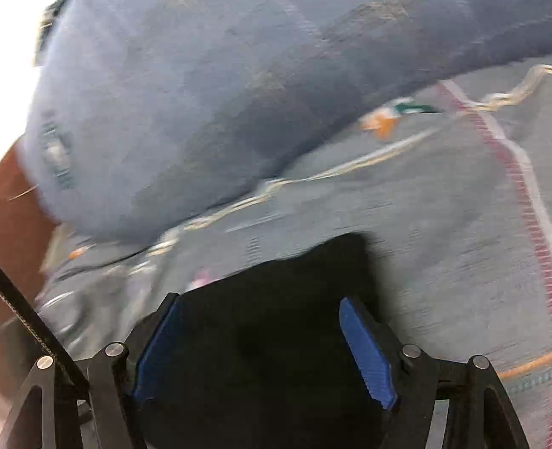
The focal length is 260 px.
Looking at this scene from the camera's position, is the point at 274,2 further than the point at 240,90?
No

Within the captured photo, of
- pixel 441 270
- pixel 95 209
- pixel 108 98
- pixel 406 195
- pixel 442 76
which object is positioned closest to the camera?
pixel 441 270

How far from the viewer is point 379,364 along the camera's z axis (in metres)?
0.073

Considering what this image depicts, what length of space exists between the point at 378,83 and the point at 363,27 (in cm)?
6.1

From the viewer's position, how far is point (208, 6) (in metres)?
0.194

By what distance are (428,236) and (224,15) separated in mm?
268

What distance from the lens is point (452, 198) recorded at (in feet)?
0.455

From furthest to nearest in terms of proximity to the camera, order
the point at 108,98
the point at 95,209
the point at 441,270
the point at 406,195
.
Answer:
1. the point at 95,209
2. the point at 108,98
3. the point at 406,195
4. the point at 441,270

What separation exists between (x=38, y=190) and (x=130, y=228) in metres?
0.389

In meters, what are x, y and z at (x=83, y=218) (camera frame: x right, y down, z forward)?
(-0.430, -0.014, 0.470)

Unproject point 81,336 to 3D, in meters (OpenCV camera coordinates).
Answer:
(-0.375, 0.219, 0.368)

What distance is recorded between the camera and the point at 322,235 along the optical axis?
20.3 centimetres

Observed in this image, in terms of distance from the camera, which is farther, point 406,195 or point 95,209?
point 95,209

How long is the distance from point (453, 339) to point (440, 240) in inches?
2.30

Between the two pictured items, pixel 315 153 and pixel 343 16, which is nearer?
pixel 343 16

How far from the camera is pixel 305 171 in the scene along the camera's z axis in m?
0.276

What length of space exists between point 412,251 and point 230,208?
0.843 ft

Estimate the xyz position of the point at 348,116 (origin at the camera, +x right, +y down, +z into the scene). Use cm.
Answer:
(8.0, -11.7, 26.1)

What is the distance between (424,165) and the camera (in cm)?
17.0

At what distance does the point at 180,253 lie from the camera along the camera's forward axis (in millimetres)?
363

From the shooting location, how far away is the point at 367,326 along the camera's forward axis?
0.093m

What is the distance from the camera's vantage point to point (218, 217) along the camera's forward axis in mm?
357

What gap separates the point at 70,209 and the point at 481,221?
2.247ft
